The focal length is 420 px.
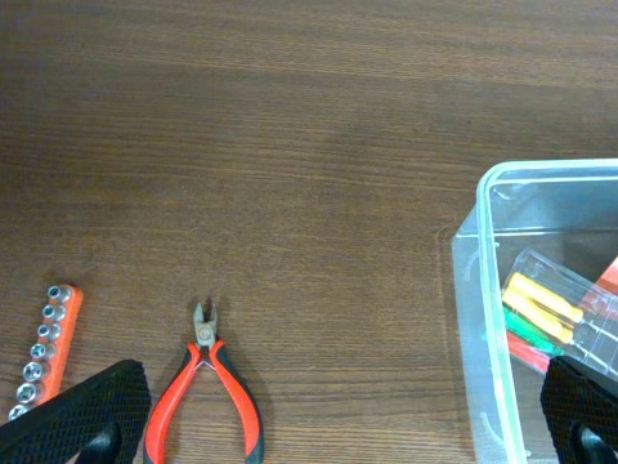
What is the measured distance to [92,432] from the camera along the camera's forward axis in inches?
3.12

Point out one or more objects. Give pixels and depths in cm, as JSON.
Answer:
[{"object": "orange socket rail", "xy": [50, 355], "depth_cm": 29.3}]

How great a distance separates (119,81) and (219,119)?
9.7cm

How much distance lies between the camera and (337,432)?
275mm

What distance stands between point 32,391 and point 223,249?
5.88 inches

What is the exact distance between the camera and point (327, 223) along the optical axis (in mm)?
321

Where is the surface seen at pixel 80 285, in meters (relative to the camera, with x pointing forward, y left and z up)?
(0.319, 0.165, -0.039)

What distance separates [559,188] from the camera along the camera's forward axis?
0.780 ft

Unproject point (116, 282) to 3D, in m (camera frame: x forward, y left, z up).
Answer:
(0.318, 0.139, -0.037)

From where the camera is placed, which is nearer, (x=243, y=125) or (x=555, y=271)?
(x=555, y=271)

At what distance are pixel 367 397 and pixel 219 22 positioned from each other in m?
0.344

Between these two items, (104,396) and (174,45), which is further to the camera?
(174,45)

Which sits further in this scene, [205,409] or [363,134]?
[363,134]

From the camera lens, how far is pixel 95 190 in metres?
0.343

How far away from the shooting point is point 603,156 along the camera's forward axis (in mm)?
325

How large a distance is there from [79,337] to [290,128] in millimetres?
220

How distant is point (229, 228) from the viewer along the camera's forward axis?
1.067ft

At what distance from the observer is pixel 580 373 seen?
0.256 feet
